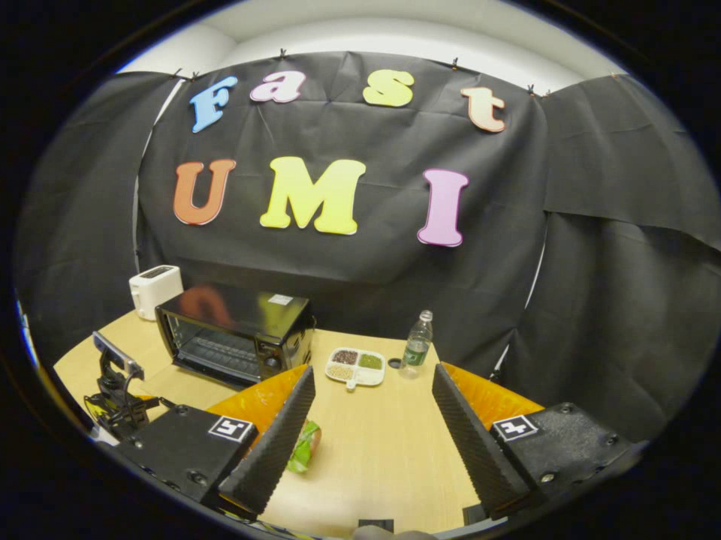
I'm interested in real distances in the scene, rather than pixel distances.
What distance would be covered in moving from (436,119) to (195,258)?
1.098m

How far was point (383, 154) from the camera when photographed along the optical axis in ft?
2.427

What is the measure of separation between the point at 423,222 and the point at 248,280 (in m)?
0.658

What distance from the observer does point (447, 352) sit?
869mm

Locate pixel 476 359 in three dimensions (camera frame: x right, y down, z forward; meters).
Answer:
(0.486, 0.429, 0.871)

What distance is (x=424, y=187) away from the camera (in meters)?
0.753

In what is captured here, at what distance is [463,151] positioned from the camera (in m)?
0.713

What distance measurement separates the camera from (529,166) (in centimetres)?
68.9

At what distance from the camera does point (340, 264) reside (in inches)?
32.37

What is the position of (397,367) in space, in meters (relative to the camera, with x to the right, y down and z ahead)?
(0.100, 0.304, 0.608)

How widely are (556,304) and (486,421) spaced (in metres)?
0.848

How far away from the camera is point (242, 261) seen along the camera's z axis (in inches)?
32.12

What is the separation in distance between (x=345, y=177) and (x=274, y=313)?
55.2 centimetres

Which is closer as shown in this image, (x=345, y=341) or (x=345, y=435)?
(x=345, y=435)

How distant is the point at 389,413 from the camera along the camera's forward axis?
1.430ft

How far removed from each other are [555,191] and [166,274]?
1.490 metres

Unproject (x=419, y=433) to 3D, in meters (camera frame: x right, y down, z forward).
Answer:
(0.115, 0.377, 0.371)

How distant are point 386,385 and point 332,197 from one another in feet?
2.205

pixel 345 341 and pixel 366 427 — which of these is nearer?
pixel 366 427

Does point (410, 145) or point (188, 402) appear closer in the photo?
point (188, 402)

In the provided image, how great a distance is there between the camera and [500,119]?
658 mm
